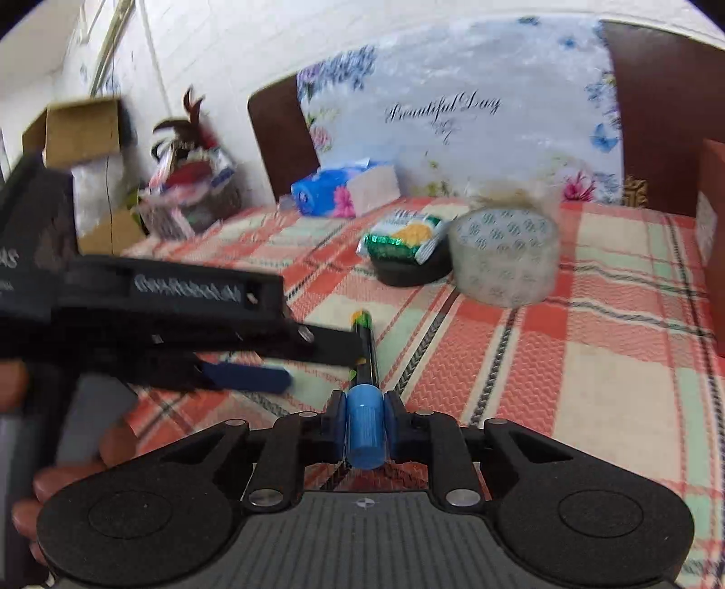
depth of point (614, 330):
0.18 metres.
estimated depth of point (191, 455):
0.07 metres.
point (567, 198) depth value:
0.36 metres.
proximity winner point (230, 556) vs point (521, 475):
Point (230, 556).
viewer distance to point (168, 268):
0.09 metres.
depth of point (466, 388):
0.18 metres.
